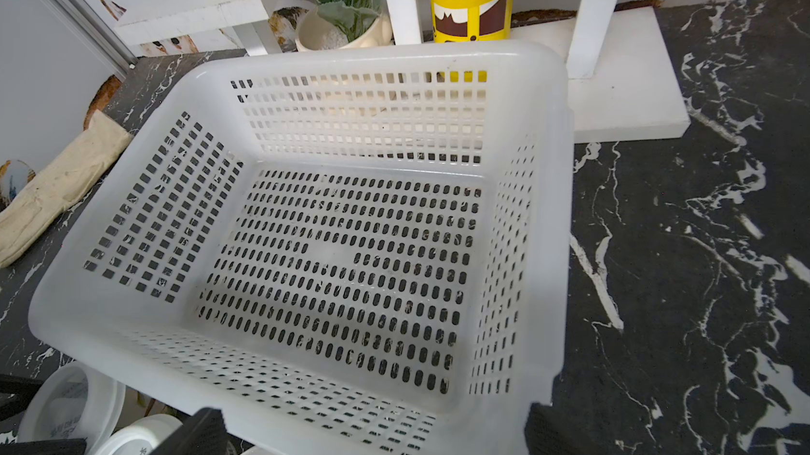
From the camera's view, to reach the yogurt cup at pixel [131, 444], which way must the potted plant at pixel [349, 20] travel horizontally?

Left

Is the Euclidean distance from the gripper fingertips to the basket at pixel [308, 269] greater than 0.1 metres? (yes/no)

Yes

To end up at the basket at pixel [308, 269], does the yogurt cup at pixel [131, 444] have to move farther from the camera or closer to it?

Farther

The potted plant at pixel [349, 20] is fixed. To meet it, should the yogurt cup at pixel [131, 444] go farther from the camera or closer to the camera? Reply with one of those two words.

Farther

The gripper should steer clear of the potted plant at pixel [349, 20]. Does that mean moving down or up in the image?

Down

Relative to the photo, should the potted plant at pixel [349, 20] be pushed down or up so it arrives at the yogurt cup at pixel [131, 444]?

Down

